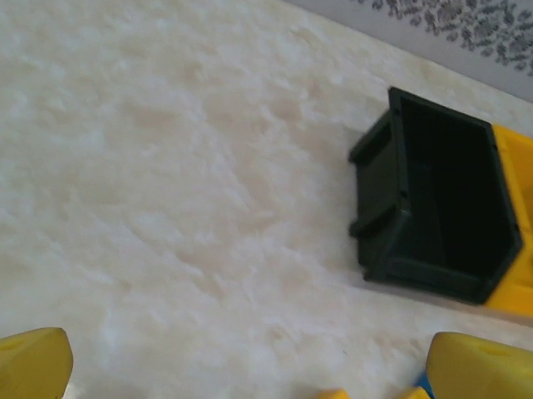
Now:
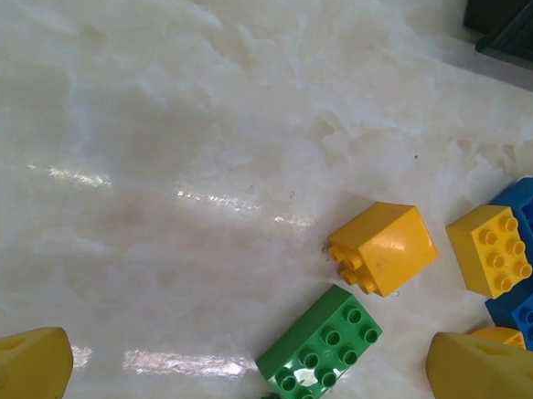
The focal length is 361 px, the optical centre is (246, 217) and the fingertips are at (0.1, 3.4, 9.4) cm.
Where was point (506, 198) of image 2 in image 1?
[423, 381]
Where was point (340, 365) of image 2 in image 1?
out of view
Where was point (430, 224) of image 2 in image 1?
out of view
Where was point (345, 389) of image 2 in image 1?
out of view
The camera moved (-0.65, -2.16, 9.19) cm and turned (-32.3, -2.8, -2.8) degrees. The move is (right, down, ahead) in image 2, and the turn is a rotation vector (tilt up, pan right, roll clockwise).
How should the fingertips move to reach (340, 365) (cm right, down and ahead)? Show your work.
Same point in image 1: out of view, so can't triangulate
Estimated depth ~ 19.0 cm
Right of the camera = (x - centre x) * depth / focal length = (340 - 246) * 19.0 / 361 = 4.9 cm
Down from the camera = (y - centre y) * depth / focal length = (365 - 217) * 19.0 / 361 = 7.8 cm
From the fingertips = (right, down, depth) - fingertips = (4.9, 7.8, 19.0) - (0.1, 3.4, 9.4) = (4.8, 4.4, 9.6) cm
Between the fingers? no
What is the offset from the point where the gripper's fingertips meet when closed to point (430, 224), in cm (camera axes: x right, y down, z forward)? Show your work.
Same point in image 1: out of view, so can't triangulate
Estimated depth ~ 22.1 cm
Right of the camera = (x - centre x) * depth / focal length = (430 - 246) * 22.1 / 361 = 11.3 cm
Down from the camera = (y - centre y) * depth / focal length = (224 - 217) * 22.1 / 361 = 0.4 cm
From the fingertips = (right, down, depth) - fingertips = (11.3, 0.4, 22.1) - (0.1, 3.4, 9.4) = (11.2, -3.0, 12.7) cm
Between the fingers? no
